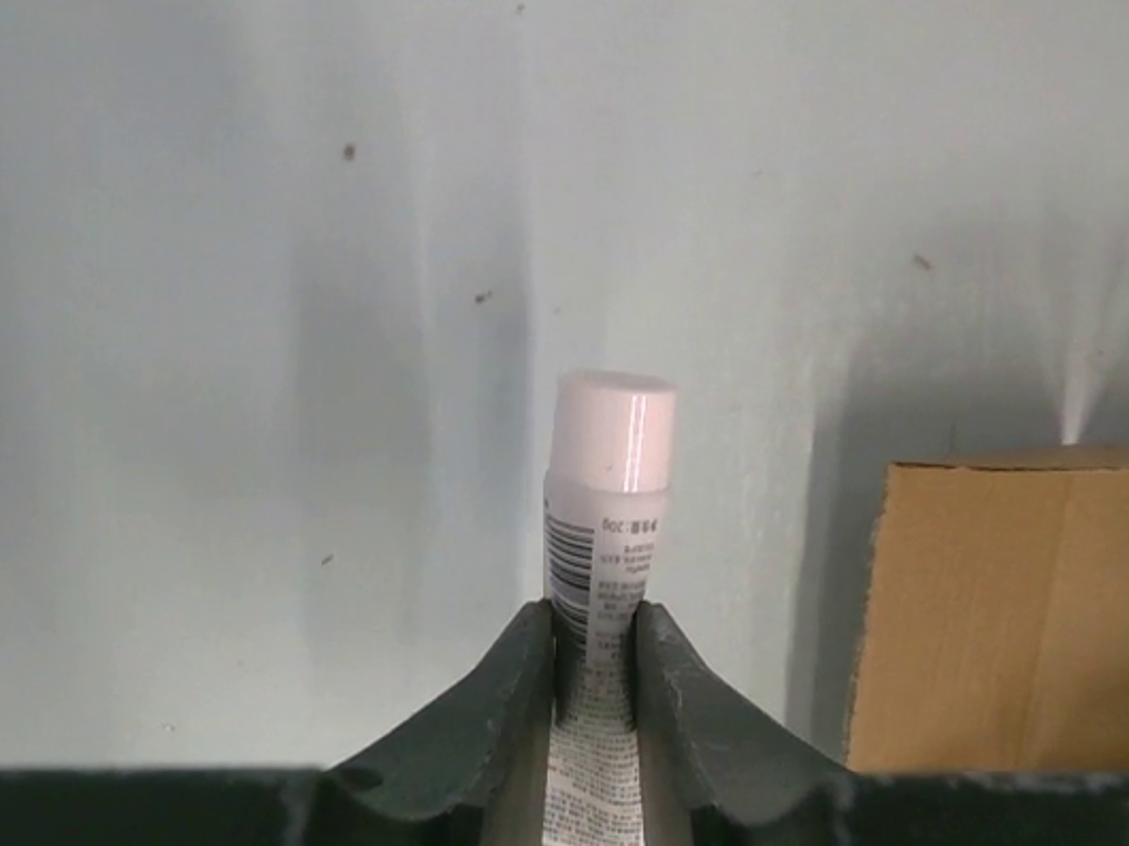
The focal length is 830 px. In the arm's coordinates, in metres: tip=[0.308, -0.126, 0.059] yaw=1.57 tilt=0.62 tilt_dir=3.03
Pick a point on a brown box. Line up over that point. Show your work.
Brown box: at (1074, 599)
Where the gripper would land: (591, 604)
Error right in the image ~ 0.129 m
Error up in the image ~ -0.025 m
Image right, in the arm's axes = (cos(yaw), sin(yaw)) = (cos(1.57), sin(1.57)) = (0.001, 1.000)
Image up, in the arm's axes = (-sin(yaw), cos(yaw)) = (-1.000, 0.001)
Move = error right * image right + error up * image up = 0.129 * (0.001, 1.000) + (-0.025) * (-1.000, 0.001) = (0.025, 0.129) m
Goal = tip + move = (0.308, -0.126) + (0.025, 0.129) = (0.333, 0.003) m
Length of the move = sqrt(0.025**2 + 0.129**2) = 0.131 m
Lined up to begin with (within 0.02 m)? 0.131 >= 0.02, so no
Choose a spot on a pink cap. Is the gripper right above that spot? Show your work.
Pink cap: at (616, 418)
Where the gripper would land: (591, 604)
Error right in the image ~ 0.004 m
Error up in the image ~ 0.035 m
Image right, in the arm's axes = (cos(yaw), sin(yaw)) = (cos(1.57), sin(1.57)) = (0.001, 1.000)
Image up, in the arm's axes = (-sin(yaw), cos(yaw)) = (-1.000, 0.001)
Move = error right * image right + error up * image up = 0.004 * (0.001, 1.000) + 0.035 * (-1.000, 0.001) = (-0.035, 0.004) m
Goal = tip + move = (0.308, -0.126) + (-0.035, 0.004) = (0.273, -0.122) m
Length of the move = sqrt((-0.035)**2 + 0.004**2) = 0.035 m
Lined up (within 0.02 m)? 0.035 >= 0.02, so no
